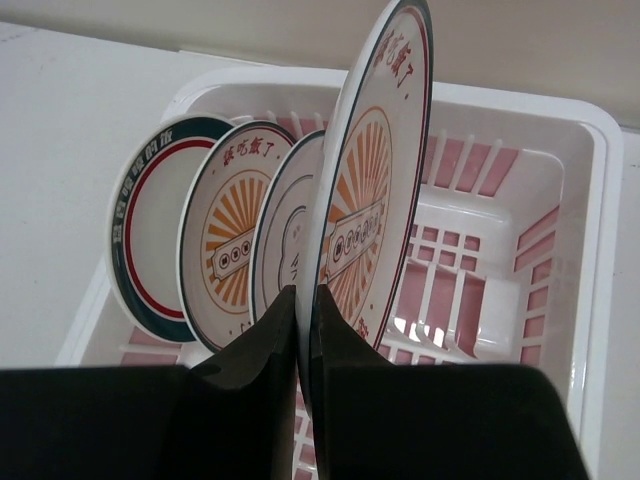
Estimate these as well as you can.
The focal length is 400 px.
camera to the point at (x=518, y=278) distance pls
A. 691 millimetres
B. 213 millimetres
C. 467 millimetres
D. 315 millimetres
D. 315 millimetres
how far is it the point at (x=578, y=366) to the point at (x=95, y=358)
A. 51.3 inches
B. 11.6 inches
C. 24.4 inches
B. 11.6 inches
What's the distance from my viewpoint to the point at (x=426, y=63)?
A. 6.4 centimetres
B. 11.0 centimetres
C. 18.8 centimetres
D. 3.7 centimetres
C. 18.8 centimetres
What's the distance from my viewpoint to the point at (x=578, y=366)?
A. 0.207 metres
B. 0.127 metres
A. 0.207 metres
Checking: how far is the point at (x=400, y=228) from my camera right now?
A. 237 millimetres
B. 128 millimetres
A. 237 millimetres
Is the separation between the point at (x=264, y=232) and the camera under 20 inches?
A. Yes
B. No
A. Yes
